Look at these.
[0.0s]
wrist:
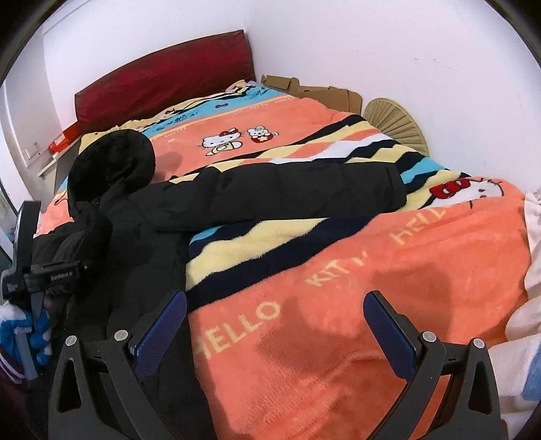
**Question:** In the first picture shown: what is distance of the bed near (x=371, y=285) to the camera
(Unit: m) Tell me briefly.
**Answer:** It's about 0.20m away.

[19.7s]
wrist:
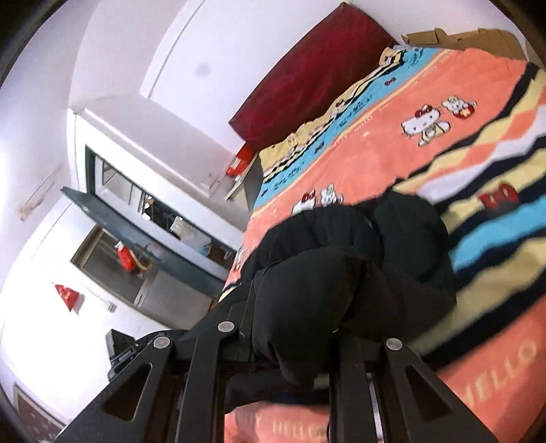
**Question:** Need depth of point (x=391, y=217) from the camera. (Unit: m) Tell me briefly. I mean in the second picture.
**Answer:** It's roughly 0.28m from the lens.

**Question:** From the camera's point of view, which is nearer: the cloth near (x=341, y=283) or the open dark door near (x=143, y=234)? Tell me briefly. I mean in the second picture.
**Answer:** Looks like the cloth.

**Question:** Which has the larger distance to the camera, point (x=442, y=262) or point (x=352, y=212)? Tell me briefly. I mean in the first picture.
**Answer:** I think point (x=352, y=212).

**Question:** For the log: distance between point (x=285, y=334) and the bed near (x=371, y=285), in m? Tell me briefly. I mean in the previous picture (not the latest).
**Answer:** 0.10m

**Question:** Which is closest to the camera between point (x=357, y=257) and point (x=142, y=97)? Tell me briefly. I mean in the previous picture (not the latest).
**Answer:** It looks like point (x=357, y=257) is nearer.

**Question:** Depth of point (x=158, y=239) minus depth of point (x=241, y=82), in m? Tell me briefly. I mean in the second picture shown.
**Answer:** Something like 0.75m.

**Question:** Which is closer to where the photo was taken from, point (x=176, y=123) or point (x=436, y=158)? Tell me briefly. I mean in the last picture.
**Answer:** Point (x=436, y=158) is closest.

